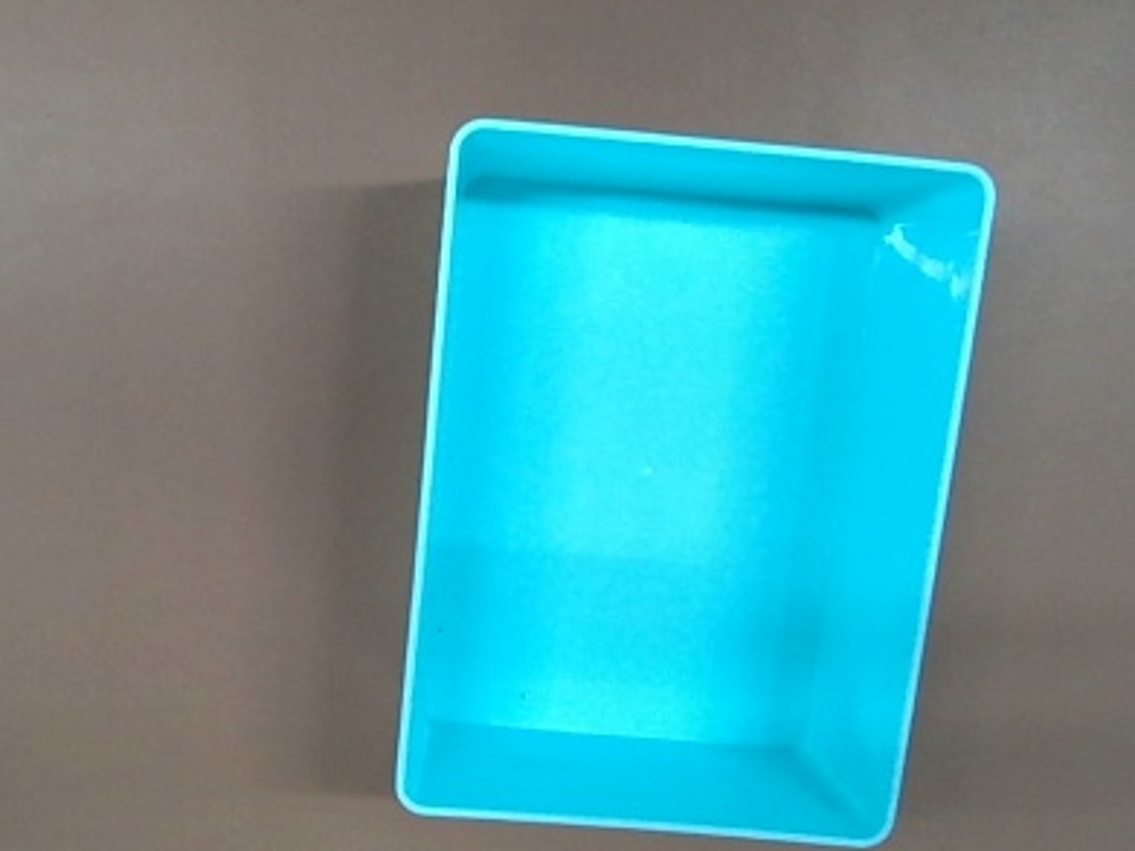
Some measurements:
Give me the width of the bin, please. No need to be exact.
262mm.
